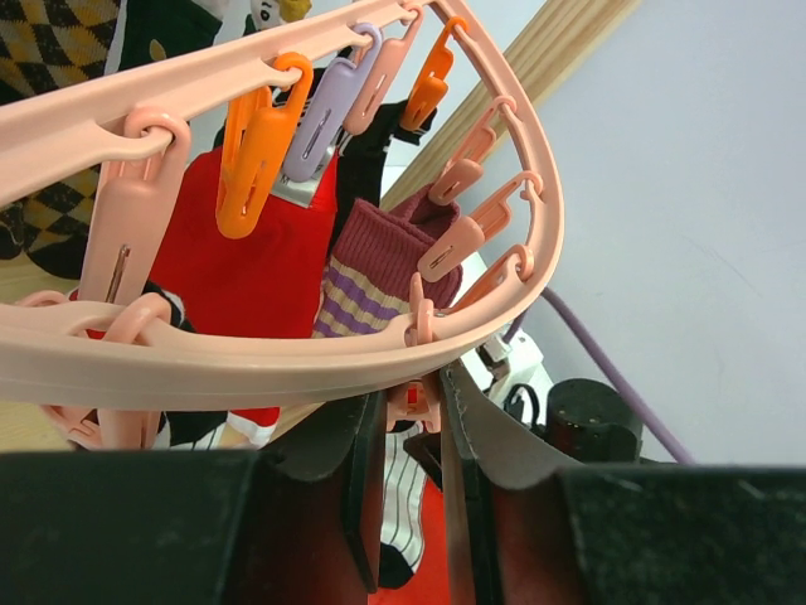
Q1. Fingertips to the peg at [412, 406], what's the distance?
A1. ~0.6in

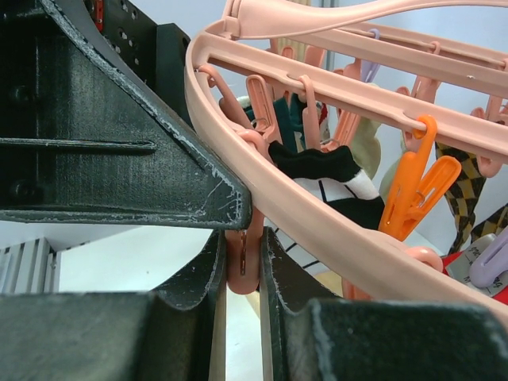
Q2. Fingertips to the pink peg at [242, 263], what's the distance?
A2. ~1.0in

